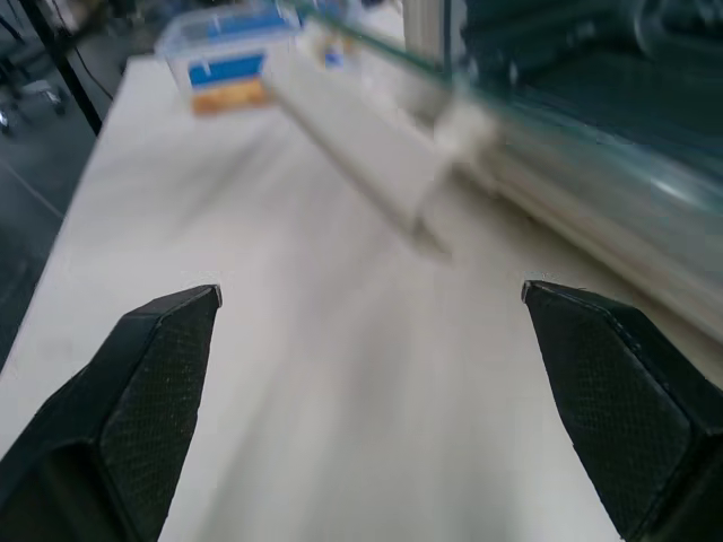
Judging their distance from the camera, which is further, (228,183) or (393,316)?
(228,183)

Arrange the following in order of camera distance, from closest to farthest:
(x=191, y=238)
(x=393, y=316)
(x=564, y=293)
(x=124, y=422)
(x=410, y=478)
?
(x=124, y=422) < (x=564, y=293) < (x=410, y=478) < (x=393, y=316) < (x=191, y=238)

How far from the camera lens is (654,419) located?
0.062m

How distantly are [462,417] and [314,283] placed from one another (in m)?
0.106

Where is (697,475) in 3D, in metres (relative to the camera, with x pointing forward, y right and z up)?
(0.057, 0.044, -0.027)

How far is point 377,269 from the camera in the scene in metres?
0.243

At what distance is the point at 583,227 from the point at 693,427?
0.147 meters

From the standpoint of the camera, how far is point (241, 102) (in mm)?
434

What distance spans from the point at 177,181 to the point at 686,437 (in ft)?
1.184

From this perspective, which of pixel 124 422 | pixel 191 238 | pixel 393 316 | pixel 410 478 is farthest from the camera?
pixel 191 238

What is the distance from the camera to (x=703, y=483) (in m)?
0.056

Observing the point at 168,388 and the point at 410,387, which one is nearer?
the point at 168,388

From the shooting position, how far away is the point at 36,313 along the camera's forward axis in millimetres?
256

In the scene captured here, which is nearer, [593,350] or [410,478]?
[593,350]

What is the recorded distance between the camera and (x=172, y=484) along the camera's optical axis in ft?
0.244

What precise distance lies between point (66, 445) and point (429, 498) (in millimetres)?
132

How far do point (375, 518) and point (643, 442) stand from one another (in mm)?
114

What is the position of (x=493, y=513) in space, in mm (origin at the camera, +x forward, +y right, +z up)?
(146, 46, -81)

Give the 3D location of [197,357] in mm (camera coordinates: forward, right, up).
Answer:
(88, -31, -18)

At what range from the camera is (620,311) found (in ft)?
0.244

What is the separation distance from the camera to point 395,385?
188 mm

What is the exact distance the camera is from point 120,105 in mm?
492

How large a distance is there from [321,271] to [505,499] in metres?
0.143
